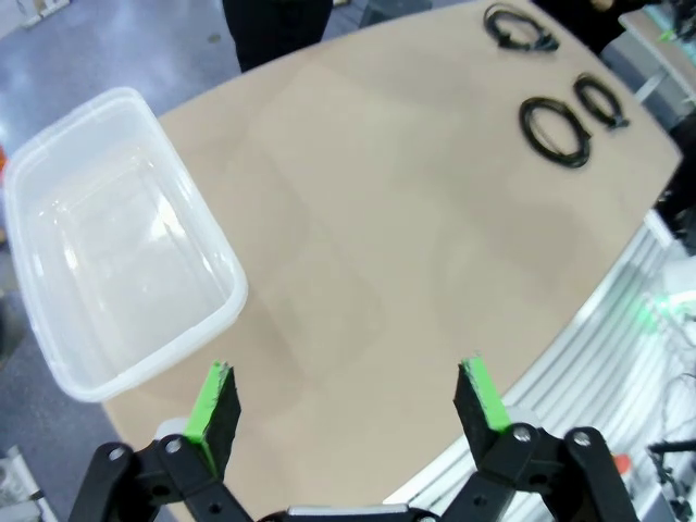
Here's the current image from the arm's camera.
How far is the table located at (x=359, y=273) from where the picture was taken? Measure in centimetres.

Roughly 47.7 centimetres from the viewpoint.

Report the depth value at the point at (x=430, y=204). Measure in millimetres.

The point at (x=430, y=204) sits about 525 millimetres away.

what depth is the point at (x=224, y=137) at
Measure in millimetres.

I'd estimate 521 millimetres.

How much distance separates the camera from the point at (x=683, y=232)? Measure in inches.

The camera is 67.4 inches from the point at (x=683, y=232).

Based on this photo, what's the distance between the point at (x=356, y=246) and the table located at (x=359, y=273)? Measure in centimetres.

They're about 3.6 centimetres apart.

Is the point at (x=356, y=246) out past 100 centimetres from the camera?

No

